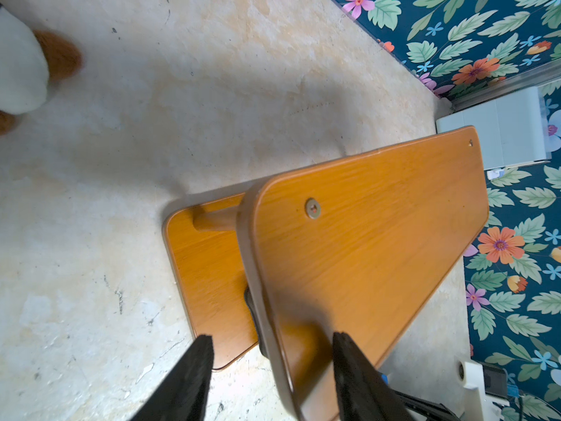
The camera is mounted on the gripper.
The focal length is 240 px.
Figure out the distance from the fingertips to the plush toy. Give it in inches. 7.8
